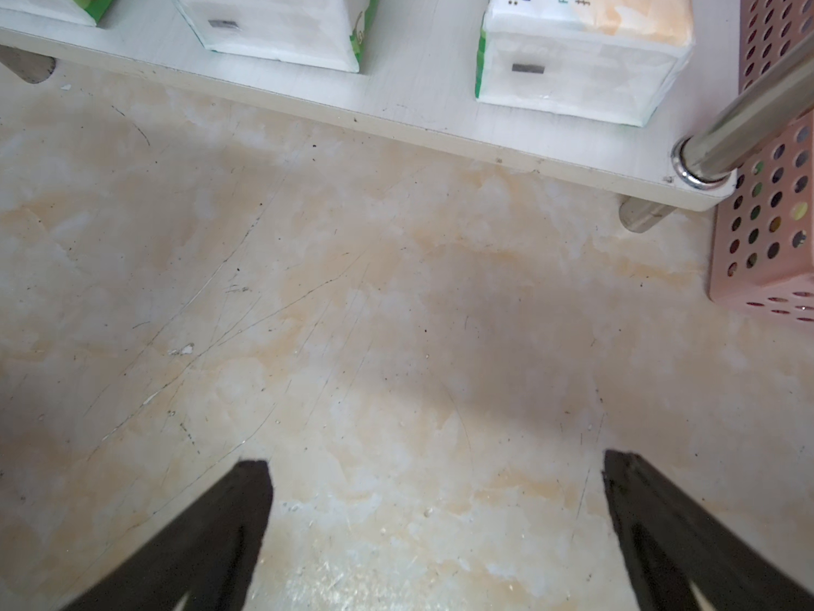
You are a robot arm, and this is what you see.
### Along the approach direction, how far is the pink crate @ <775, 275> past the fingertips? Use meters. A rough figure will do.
0.11

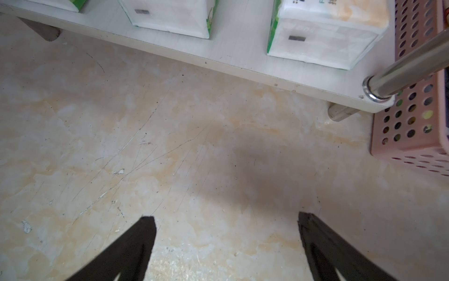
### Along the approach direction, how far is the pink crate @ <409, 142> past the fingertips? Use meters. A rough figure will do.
0.09

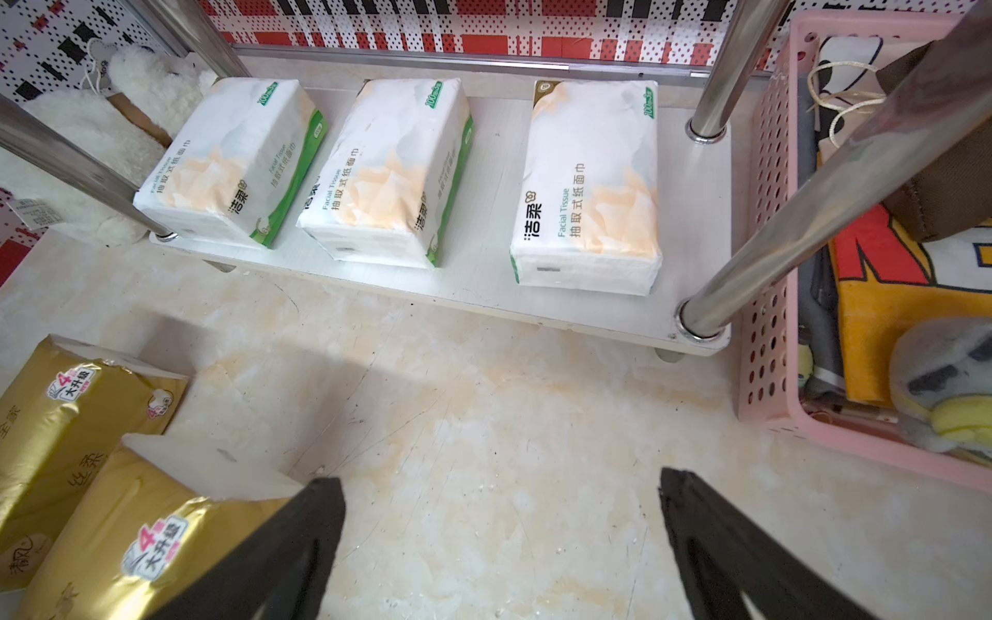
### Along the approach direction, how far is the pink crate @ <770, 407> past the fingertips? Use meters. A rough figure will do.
0.11

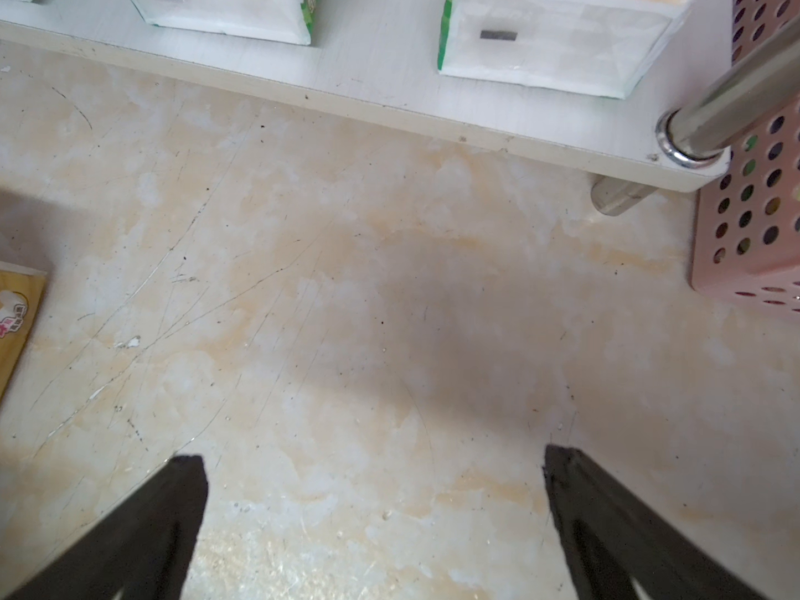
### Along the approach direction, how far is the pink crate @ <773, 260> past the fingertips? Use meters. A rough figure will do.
0.10

